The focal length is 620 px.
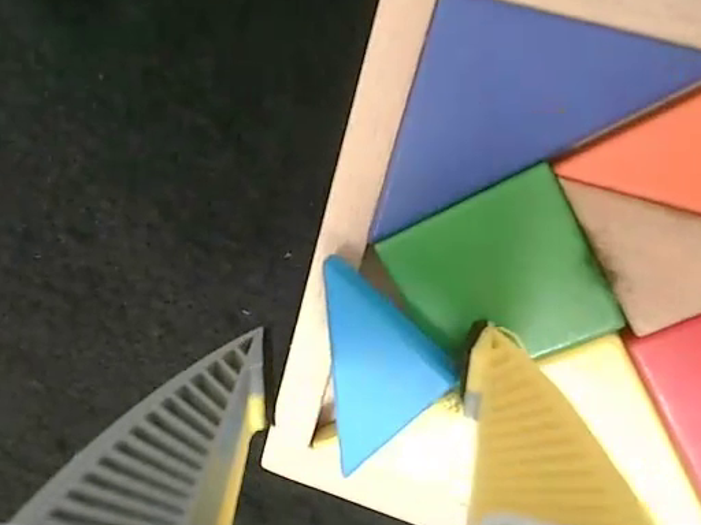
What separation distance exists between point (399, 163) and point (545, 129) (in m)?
0.027

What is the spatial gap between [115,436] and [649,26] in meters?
0.109

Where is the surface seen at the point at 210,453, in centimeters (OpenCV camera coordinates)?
(-2.1, 2.9, 9.3)

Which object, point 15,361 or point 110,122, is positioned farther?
point 15,361

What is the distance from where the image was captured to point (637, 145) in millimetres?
115

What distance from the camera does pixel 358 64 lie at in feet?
0.396

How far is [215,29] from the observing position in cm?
12.2

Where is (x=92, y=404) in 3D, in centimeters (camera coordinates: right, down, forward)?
(-6.8, 3.7, 16.0)

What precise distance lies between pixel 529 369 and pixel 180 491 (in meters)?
0.063

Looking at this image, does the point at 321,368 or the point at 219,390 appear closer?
the point at 219,390

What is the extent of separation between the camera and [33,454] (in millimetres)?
169

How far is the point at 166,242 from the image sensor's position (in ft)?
0.462

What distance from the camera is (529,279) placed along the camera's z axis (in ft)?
0.407

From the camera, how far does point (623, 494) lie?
8.6 centimetres

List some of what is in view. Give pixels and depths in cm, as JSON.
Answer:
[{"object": "dark blue triangle", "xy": [510, 85], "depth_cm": 11.5}, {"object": "green square", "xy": [503, 263], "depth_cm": 12.4}, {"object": "small light blue triangle", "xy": [379, 358], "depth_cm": 12.6}]

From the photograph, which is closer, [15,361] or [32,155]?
[32,155]

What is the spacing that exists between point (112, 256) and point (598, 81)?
10.9cm

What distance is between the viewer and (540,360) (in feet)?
0.421
